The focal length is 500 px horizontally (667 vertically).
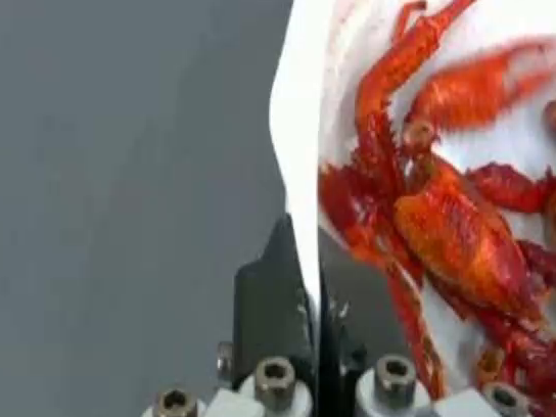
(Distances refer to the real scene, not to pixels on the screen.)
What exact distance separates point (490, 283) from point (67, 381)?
15.0 centimetres

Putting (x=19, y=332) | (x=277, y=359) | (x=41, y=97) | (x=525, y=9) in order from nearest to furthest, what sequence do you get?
(x=277, y=359), (x=19, y=332), (x=41, y=97), (x=525, y=9)

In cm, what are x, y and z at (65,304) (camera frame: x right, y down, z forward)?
(-7.6, 2.6, 17.3)

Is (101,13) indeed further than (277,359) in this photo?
Yes

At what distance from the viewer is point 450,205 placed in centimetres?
17.9

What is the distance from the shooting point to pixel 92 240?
18.2 cm

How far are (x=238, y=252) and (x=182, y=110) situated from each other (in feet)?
0.166

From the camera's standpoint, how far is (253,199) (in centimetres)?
19.7

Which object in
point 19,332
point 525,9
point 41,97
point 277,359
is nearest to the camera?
point 277,359

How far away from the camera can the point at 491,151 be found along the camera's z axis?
8.39 inches

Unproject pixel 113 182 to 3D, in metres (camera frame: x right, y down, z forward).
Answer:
(-0.063, -0.007, 0.190)

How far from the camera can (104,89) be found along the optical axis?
0.201 m

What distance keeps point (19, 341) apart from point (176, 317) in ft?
0.179

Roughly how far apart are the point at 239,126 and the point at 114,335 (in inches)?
3.13

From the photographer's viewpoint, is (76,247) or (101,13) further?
(101,13)

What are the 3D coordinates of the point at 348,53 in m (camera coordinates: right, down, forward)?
(0.028, -0.047, 0.207)

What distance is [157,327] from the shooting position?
176mm

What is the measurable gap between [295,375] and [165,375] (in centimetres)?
8.7

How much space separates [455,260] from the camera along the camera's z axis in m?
0.178

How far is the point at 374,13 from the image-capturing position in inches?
8.28

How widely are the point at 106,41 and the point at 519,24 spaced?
0.576ft

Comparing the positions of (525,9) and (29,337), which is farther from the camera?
(525,9)

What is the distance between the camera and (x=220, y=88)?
0.209 meters
